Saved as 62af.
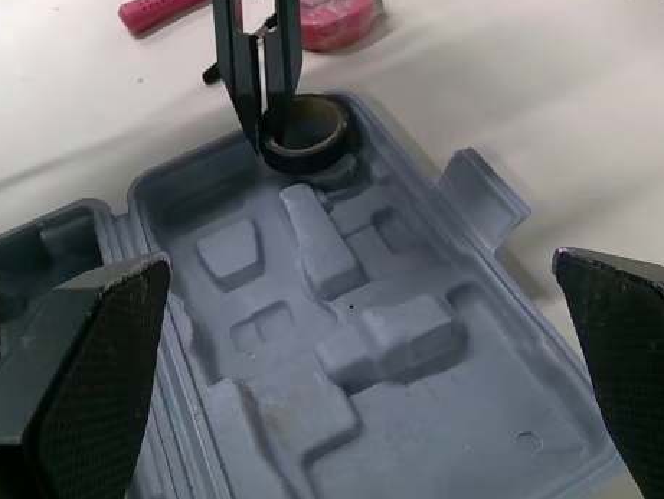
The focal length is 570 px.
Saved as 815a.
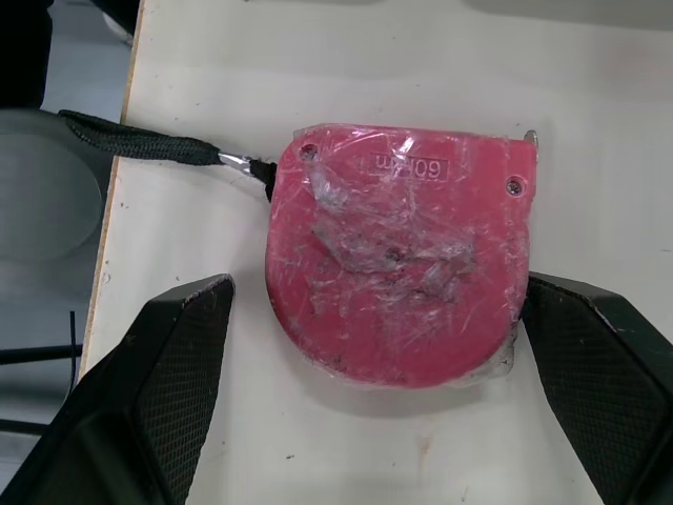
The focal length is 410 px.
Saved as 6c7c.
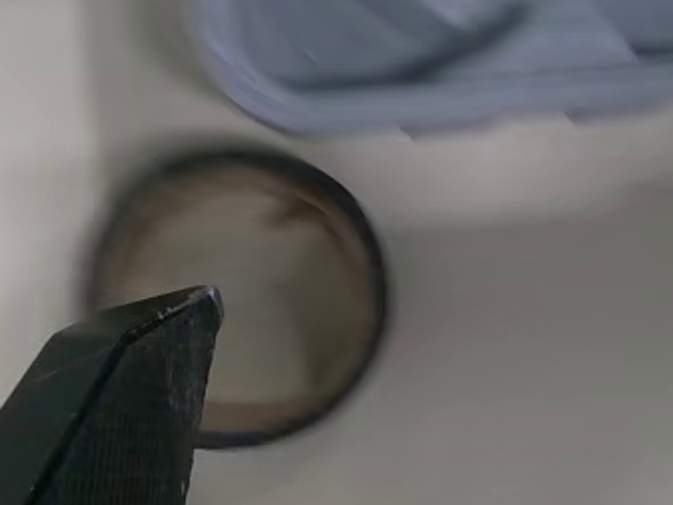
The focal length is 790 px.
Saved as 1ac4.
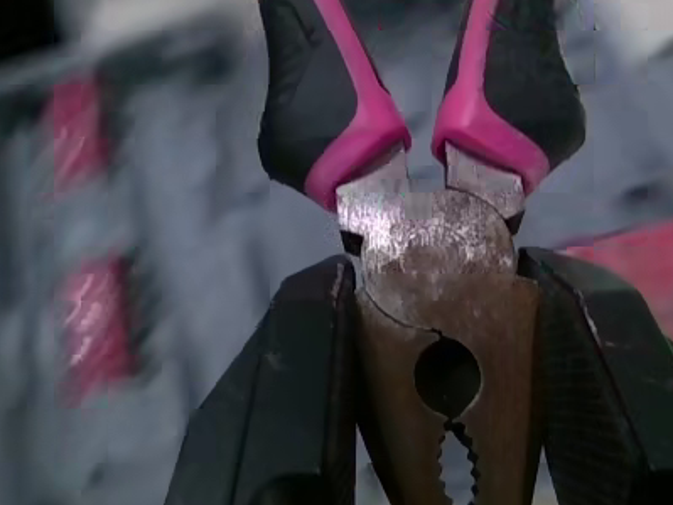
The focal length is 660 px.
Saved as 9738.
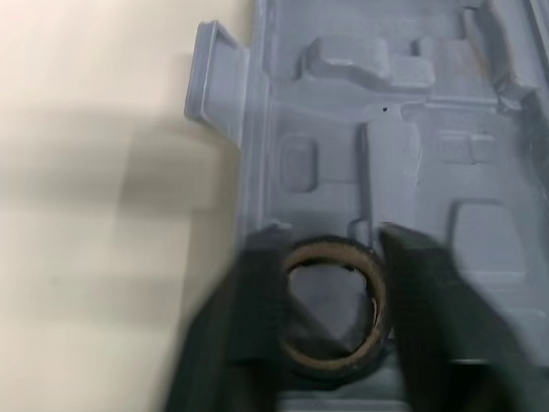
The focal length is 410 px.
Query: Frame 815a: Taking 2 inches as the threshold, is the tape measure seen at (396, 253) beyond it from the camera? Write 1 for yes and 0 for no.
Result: 1
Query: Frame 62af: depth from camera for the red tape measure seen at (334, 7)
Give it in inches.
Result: 12.8 inches
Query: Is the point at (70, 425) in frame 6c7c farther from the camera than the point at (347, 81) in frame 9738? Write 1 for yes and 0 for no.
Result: 0
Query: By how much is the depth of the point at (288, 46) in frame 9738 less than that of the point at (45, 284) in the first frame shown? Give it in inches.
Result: 3.0 inches
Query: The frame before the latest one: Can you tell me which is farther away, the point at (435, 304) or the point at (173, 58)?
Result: the point at (173, 58)
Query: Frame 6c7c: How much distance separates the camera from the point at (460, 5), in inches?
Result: 4.6 inches
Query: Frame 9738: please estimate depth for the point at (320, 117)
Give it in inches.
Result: 6.3 inches
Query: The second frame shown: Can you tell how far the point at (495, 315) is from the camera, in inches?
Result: 3.2 inches
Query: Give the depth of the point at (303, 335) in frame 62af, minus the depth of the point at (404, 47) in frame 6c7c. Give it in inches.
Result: 4.0 inches
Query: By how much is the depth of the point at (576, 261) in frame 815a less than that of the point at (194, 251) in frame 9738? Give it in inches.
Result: 1.7 inches
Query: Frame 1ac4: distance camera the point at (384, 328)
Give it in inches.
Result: 3.3 inches
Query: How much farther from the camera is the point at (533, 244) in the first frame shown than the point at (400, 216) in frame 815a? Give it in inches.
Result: 5.8 inches
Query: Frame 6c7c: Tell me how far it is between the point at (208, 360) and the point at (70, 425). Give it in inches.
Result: 1.5 inches
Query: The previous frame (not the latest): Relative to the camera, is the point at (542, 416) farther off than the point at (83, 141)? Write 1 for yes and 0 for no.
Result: 0
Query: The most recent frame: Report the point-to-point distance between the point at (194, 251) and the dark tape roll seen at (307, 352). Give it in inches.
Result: 2.0 inches
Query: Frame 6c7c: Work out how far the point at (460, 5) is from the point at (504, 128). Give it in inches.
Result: 0.8 inches
